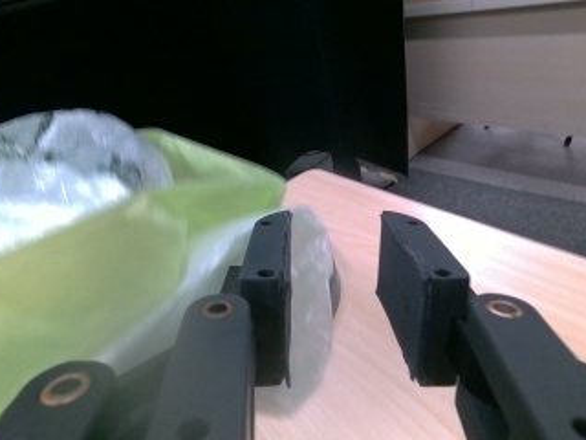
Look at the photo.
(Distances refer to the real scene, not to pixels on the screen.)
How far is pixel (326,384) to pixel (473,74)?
148.7 centimetres
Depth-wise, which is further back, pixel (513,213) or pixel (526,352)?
pixel (513,213)
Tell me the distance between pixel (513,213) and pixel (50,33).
159.2 centimetres
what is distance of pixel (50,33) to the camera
107.3 centimetres
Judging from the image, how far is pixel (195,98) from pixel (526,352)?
149.5 centimetres
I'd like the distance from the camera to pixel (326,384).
35.0 centimetres
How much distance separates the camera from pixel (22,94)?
108.2 centimetres
